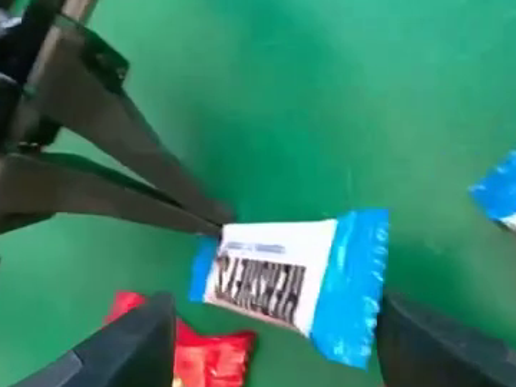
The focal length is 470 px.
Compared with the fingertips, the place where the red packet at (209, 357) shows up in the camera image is lower.
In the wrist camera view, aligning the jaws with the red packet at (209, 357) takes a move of 19 millimetres to the left and 41 millimetres down.
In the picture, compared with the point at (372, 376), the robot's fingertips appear higher.
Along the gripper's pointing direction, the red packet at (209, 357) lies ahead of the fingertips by 38 millimetres.
